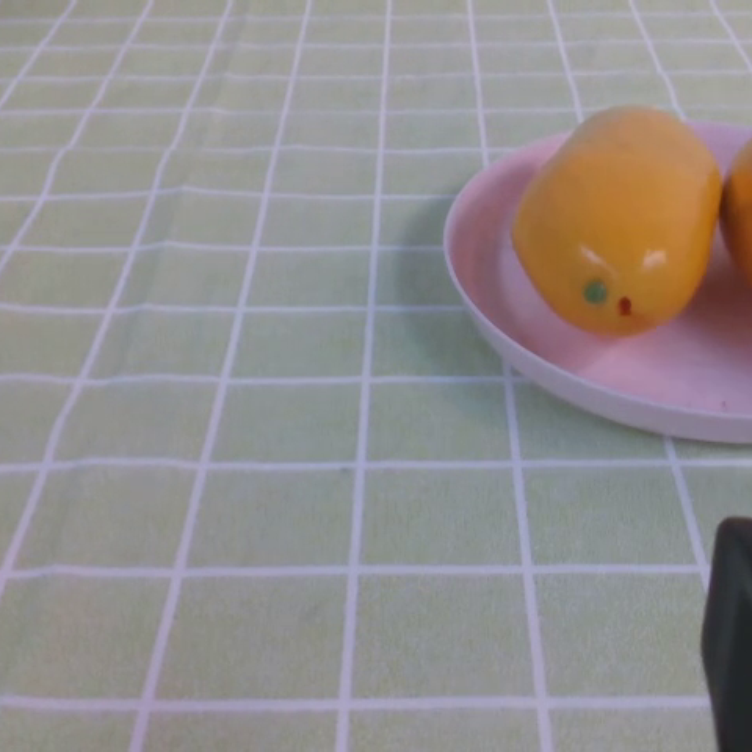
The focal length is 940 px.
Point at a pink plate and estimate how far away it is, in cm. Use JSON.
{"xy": [724, 375], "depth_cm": 32.0}
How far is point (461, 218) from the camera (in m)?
0.366
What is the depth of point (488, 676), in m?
0.239
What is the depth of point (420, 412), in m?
0.311
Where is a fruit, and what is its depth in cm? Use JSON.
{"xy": [613, 227], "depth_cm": 29.0}
